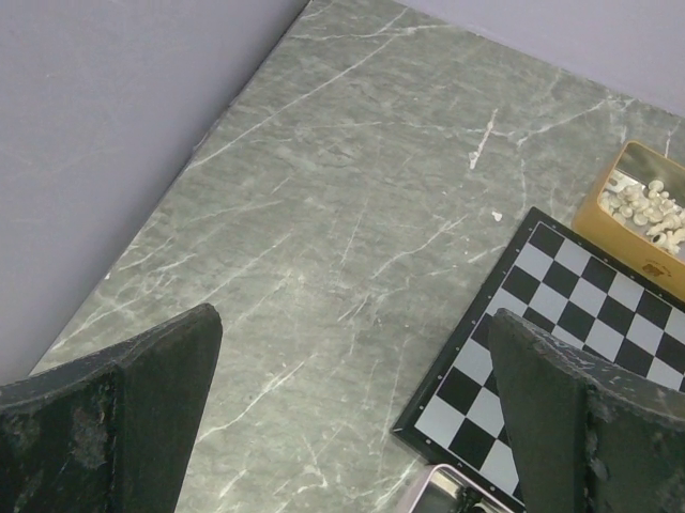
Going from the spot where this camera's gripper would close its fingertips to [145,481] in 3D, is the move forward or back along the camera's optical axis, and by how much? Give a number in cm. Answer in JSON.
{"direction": "back", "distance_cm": 4.6}

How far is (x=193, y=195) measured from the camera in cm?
48.3

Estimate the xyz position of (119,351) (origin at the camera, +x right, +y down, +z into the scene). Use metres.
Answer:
(-0.049, 0.021, 0.105)

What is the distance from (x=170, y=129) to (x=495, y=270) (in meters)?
0.359

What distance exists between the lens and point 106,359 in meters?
0.099

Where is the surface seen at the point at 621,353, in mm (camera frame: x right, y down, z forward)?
(268, 93, 424)

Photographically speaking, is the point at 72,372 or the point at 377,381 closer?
the point at 72,372

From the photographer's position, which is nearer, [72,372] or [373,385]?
[72,372]

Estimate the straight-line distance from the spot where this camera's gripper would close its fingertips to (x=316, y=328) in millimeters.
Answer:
288

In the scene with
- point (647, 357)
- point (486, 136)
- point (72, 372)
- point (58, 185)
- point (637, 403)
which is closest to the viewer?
point (637, 403)

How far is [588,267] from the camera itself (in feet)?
1.514

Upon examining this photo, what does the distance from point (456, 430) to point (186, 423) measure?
0.313 m

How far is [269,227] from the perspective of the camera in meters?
0.474

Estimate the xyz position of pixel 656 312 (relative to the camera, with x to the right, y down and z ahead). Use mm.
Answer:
(319, 57, 445)

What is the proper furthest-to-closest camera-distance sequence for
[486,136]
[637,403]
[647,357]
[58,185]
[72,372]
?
[486,136]
[647,357]
[58,185]
[72,372]
[637,403]

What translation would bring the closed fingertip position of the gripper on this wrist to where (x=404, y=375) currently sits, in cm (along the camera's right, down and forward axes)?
(5.3, 9.1, 27.0)

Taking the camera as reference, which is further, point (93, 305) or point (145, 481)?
point (93, 305)

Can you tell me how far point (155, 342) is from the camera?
10.9 centimetres

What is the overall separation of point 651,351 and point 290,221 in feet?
1.242

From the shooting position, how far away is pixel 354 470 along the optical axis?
383 millimetres

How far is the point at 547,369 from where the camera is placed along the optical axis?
0.098m

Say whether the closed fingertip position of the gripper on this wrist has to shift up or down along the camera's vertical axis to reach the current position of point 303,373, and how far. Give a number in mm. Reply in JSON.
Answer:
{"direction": "down", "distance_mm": 86}

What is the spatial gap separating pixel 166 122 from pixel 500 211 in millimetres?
361

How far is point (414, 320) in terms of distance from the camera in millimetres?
442

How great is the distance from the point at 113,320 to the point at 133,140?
0.541ft

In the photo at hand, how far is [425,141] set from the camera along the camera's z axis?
1.756 feet

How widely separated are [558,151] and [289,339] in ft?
1.282
